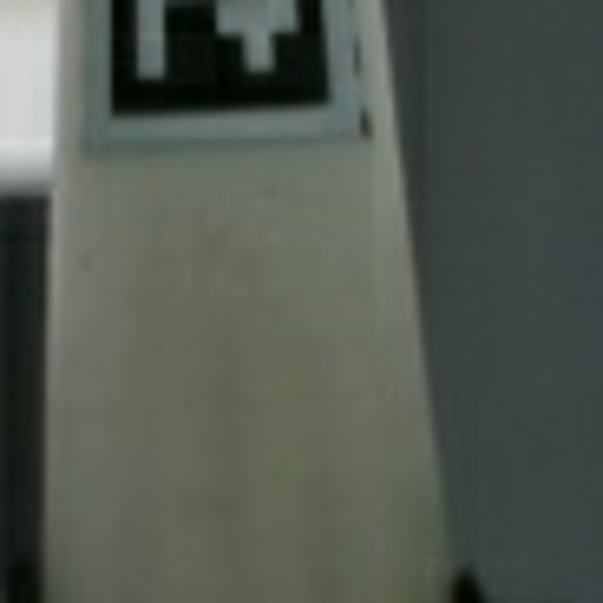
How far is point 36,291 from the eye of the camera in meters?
0.290

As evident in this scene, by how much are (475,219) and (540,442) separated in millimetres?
62

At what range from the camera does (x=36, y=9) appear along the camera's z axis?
0.256m

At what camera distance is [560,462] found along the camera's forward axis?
0.363m

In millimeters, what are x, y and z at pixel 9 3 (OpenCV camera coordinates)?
(-74, -42, 254)

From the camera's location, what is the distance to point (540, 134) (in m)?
0.314

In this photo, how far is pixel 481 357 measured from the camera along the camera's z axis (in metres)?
0.339

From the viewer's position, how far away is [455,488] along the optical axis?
1.169 ft

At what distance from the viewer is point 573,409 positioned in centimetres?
35.6

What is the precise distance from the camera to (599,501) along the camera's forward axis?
37.5cm

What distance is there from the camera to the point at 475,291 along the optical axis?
329 millimetres

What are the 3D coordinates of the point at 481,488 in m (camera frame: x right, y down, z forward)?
(0.059, 0.034, 0.359)

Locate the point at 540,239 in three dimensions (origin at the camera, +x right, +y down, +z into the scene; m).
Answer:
(0.072, -0.011, 0.328)

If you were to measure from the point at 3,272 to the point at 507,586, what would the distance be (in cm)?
18.9
